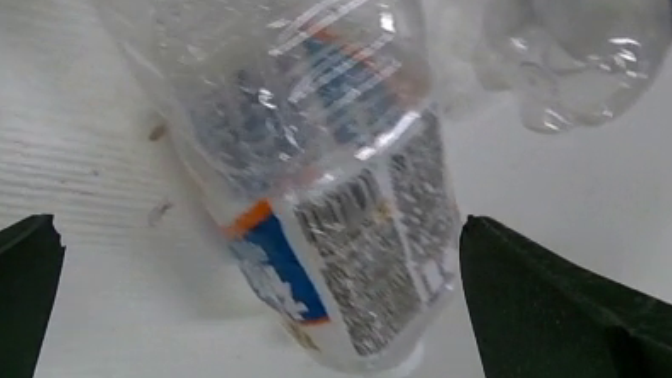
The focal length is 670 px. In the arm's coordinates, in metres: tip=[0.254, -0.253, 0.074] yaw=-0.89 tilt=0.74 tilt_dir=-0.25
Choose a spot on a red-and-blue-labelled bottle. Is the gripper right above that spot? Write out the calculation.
Red-and-blue-labelled bottle: at (597, 19)
Spot straight below the gripper: (227, 204)
Offset right in the picture ≈ 0.146 m
Offset up in the picture ≈ 0.020 m
Picture right, in the arm's axes = (cos(yaw), sin(yaw)) = (cos(-0.89), sin(-0.89)) = (0.629, -0.777)
Picture up, in the arm's axes = (-sin(yaw), cos(yaw)) = (0.777, 0.629)
Move = offset right × picture right + offset up × picture up = 0.146 × (0.629, -0.777) + 0.020 × (0.777, 0.629) = (0.107, -0.101) m
Target = tip + move = (0.254, -0.253) + (0.107, -0.101) = (0.361, -0.354) m
Distance to move = √(0.107² + (-0.101)²) = 0.147 m
Lined up (within 0.02 m)? 0.147 ≥ 0.02, so no
